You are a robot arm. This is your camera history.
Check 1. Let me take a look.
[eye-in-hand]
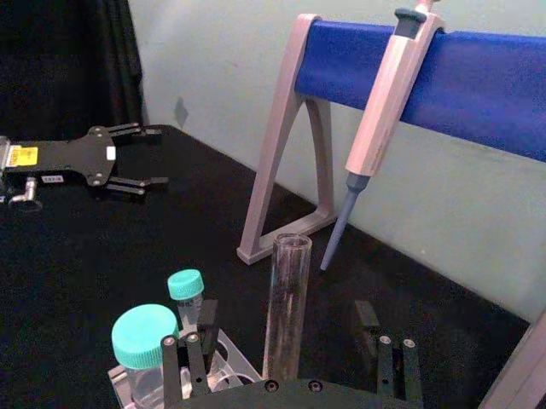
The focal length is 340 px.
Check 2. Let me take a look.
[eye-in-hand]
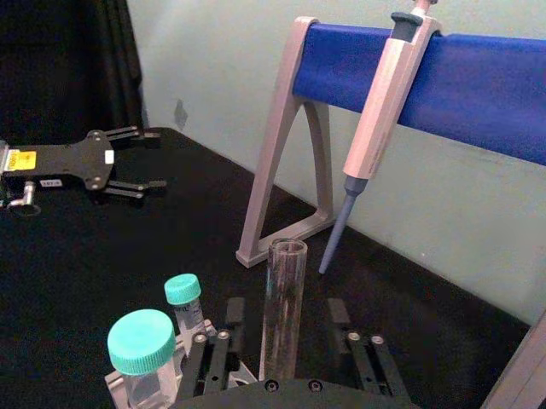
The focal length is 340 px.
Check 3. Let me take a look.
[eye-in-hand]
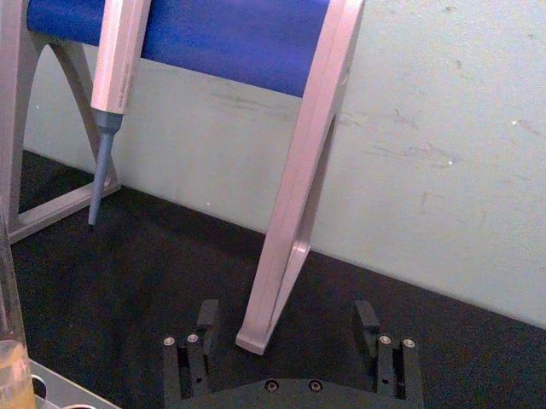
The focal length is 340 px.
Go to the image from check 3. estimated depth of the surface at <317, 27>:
8.9 inches
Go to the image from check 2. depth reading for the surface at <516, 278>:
13.9 inches
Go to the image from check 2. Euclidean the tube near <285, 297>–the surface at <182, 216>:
15.8 inches
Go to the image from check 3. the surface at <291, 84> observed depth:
9.4 inches
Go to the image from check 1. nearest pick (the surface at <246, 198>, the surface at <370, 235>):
the surface at <370, 235>
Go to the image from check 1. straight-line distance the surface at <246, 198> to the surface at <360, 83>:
12.3 inches
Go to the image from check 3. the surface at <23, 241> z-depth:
14.1 inches
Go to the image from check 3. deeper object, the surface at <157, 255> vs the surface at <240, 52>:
the surface at <157, 255>
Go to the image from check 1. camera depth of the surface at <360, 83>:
11.4 inches
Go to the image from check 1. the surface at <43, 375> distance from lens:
11.2 inches
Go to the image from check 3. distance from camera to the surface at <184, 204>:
18.9 inches
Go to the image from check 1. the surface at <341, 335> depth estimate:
13.3 inches
